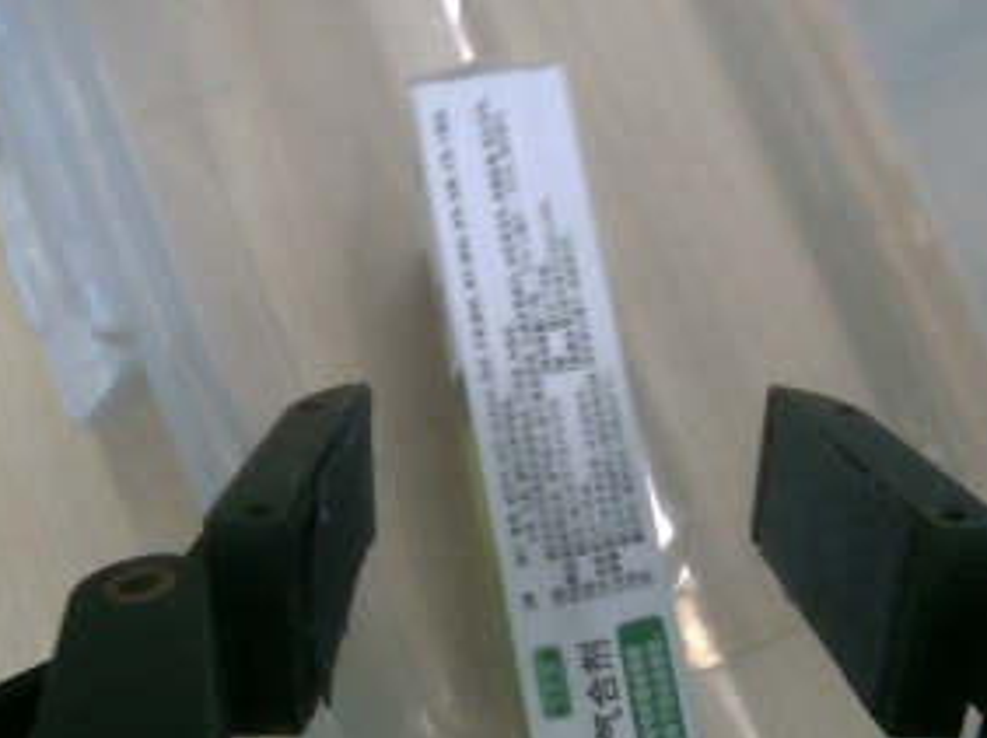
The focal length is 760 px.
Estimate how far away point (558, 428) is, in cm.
12.4
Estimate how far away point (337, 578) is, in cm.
8.3
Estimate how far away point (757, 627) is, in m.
0.22
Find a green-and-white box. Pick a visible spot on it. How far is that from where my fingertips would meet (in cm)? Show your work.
Where the fingertips would meet: at (555, 432), depth ~ 11.2 cm
Green-and-white box: at (519, 274), depth ~ 12.6 cm
Forward = object depth - fingertip depth = 12.6 - 11.2 = 1.4 cm
Right of the fingertips ~ -0.5 cm
Down from the fingertips ~ -2.5 cm
Total distance = sqrt(forward**2 + right**2 + down**2) = sqrt(1.4**2 + (-0.5)**2 + (-2.5)**2) = 2.9 cm
